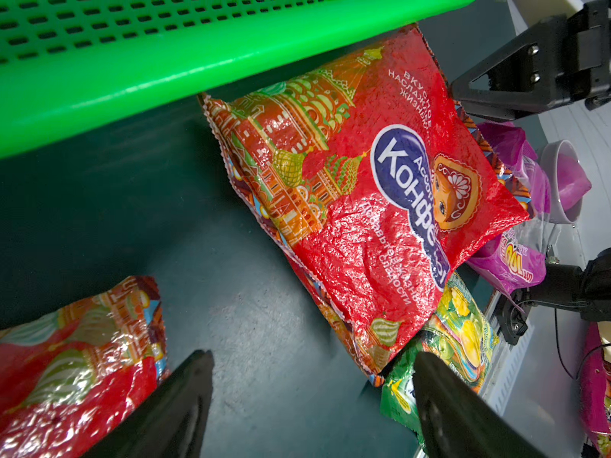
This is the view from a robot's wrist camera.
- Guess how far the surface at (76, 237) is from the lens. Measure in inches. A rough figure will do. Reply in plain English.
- From the lens, the surface at (76, 237) is about 5 inches away.
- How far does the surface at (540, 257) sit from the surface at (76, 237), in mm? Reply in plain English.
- The direct distance between the surface at (76, 237) and the surface at (540, 257) works out to 421 millimeters.
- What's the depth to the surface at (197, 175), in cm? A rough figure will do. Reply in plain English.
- The surface at (197, 175) is at a depth of 16 centimeters.
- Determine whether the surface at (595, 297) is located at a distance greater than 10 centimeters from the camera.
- yes
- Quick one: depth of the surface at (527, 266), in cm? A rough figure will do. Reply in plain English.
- From where the picture was taken, the surface at (527, 266) is about 27 centimeters away.
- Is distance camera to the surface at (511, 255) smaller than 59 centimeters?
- yes
